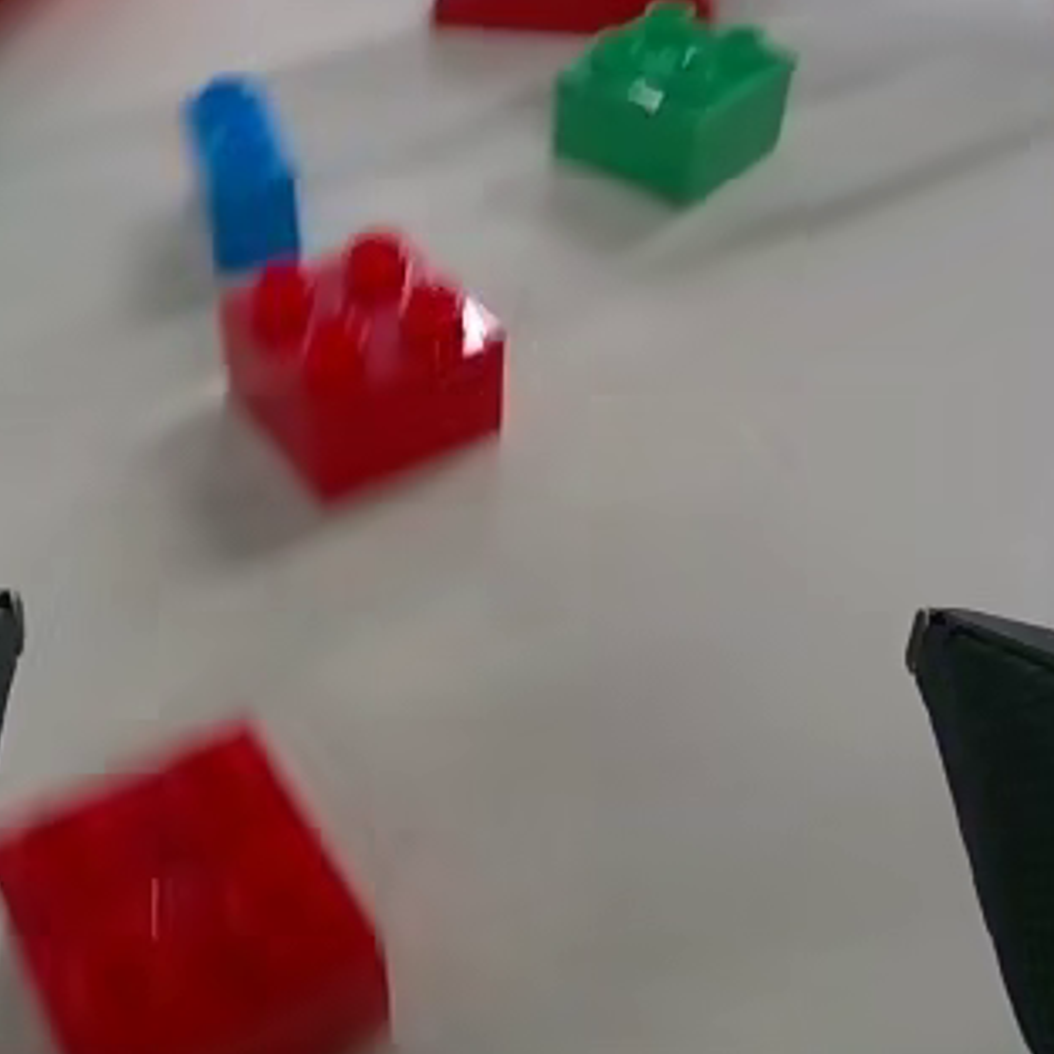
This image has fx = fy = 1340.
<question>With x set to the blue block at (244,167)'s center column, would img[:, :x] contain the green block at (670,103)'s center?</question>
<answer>no</answer>
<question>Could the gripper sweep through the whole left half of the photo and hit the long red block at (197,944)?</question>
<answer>yes</answer>
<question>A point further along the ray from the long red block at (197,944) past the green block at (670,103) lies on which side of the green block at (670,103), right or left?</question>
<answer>right</answer>
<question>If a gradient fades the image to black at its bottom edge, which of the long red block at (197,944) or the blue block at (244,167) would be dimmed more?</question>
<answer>the long red block</answer>
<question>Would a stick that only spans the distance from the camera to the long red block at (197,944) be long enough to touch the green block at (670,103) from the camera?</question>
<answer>no</answer>
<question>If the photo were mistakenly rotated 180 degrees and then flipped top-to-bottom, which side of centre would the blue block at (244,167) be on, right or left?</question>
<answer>right</answer>
